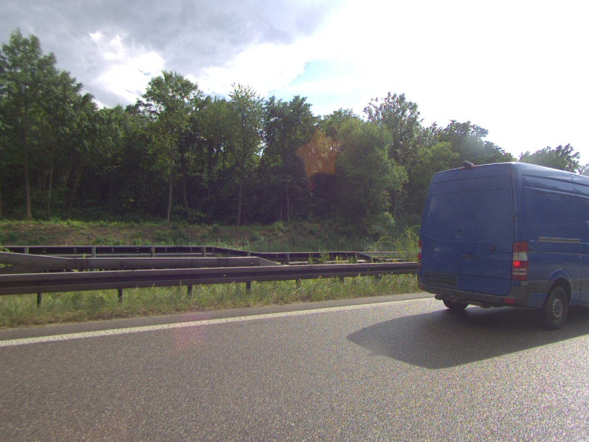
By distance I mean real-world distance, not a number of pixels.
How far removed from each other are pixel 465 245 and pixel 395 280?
1470 mm

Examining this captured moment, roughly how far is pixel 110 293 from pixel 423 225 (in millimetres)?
6095

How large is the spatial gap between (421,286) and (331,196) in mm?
50986

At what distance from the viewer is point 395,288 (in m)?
7.09

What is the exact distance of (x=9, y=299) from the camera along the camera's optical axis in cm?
662

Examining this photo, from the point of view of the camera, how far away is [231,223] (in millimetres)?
45219

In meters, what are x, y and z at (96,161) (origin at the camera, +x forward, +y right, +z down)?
(50.14, -25.71, -7.37)

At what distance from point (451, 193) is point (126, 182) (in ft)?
165

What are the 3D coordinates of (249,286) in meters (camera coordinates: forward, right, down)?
(8.59, -0.99, 1.38)

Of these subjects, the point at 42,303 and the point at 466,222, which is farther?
the point at 42,303

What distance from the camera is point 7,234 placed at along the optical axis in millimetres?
10754

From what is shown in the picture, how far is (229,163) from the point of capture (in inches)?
2231

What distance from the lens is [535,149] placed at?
73.5m

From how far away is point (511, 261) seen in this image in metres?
5.95

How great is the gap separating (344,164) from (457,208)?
3869cm

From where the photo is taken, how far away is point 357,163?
167 feet

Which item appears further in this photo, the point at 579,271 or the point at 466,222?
the point at 579,271

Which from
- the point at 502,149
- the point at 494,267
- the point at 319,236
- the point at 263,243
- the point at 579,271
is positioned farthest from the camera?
the point at 502,149

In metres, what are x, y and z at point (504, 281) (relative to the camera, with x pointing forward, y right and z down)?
(6.02, 3.10, 0.86)

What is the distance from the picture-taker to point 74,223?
33895 millimetres

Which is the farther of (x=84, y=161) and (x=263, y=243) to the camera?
(x=84, y=161)

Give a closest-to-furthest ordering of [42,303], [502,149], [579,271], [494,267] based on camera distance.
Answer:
[494,267] → [42,303] → [579,271] → [502,149]

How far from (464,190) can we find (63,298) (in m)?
7.09
